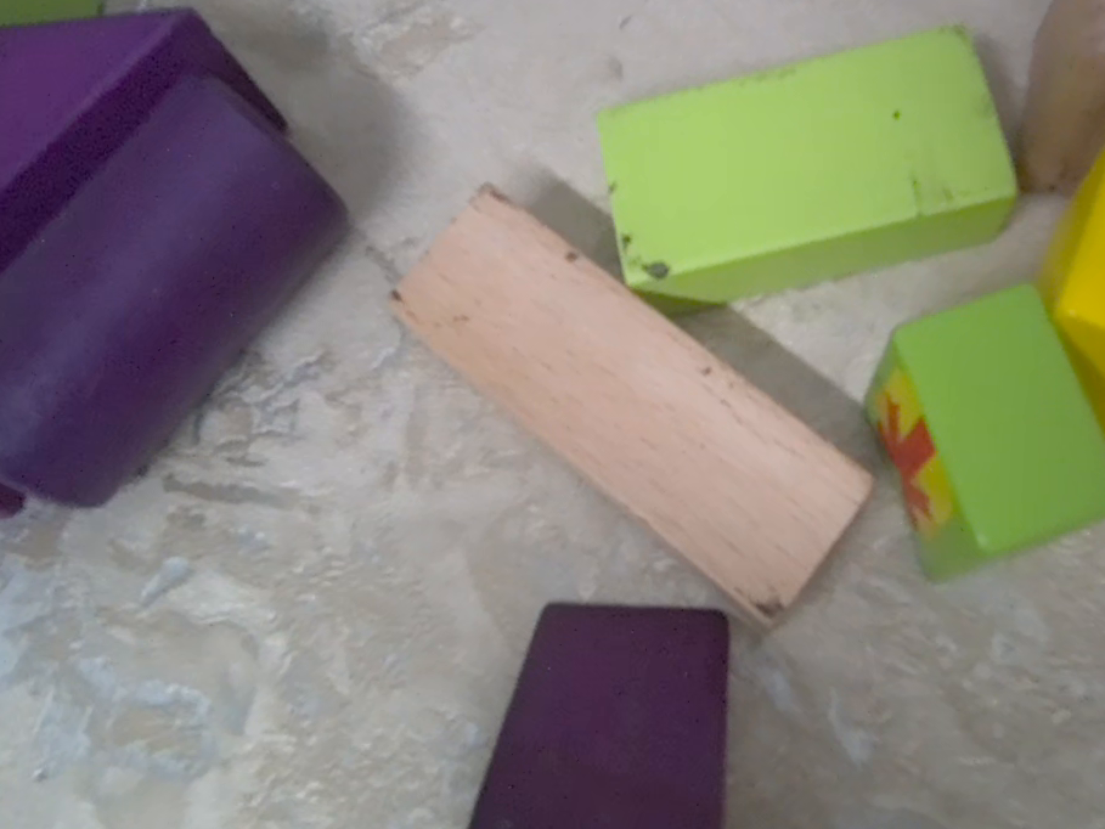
1. Please, the length of the green block at [829, 167]? In millimetres, please. Reply in plain English.
The estimated length of the green block at [829, 167] is 59 mm.
2. The green block at [829, 167] — depth? In millimetres, please. Reply in plain English.
The estimated depth of the green block at [829, 167] from the camera is 124 mm.
3. Distance from the purple cylinder at [84, 354] to the purple wedge-like block at [595, 825]? In millimetres, please. Reply in plain English.
The vector from the purple wedge-like block at [595, 825] to the purple cylinder at [84, 354] has a length of 94 mm.
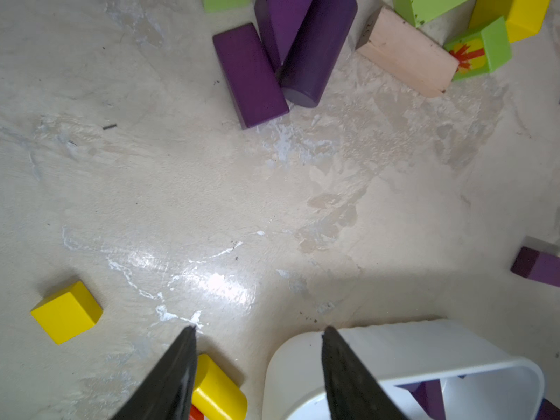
4. Please, the length of the purple bar at [261, 104]? In millimetres, please. Reply in plain English.
The estimated length of the purple bar at [261, 104] is 60 mm.
5. The purple cylinder at [331, 15] — depth? In millimetres, please. Reply in plain English.
The estimated depth of the purple cylinder at [331, 15] from the camera is 137 mm.
6. Distance from the purple brick at [529, 264] to the green cube at [482, 50]? In millimetres, please. Reply in plain English.
The vector from the green cube at [482, 50] to the purple brick at [529, 264] has a length of 217 mm.
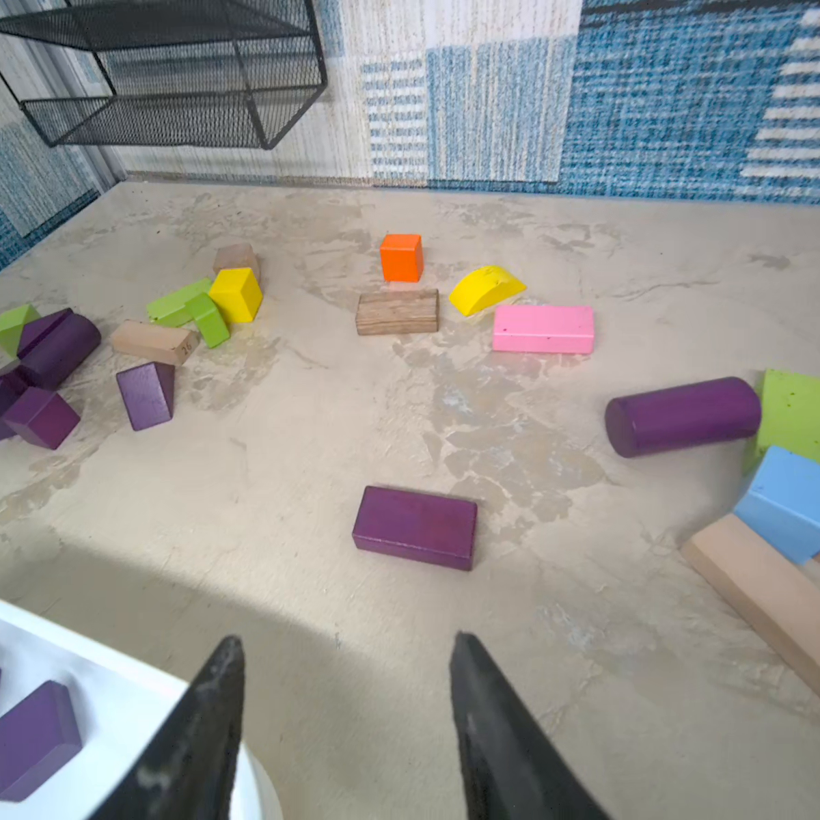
7. Please, the length of the purple slab at [408, 525]? In millimetres, please. Reply in plain English.
The estimated length of the purple slab at [408, 525] is 59 mm.
8. The purple cylinder at [682, 417] — depth? In millimetres, please. Reply in plain English.
The estimated depth of the purple cylinder at [682, 417] from the camera is 226 mm.
9. Distance from the purple cylinder at [682, 417] to the purple slab at [408, 525]? In millimetres, please. Reply in plain English.
The vector from the purple slab at [408, 525] to the purple cylinder at [682, 417] has a length of 143 mm.
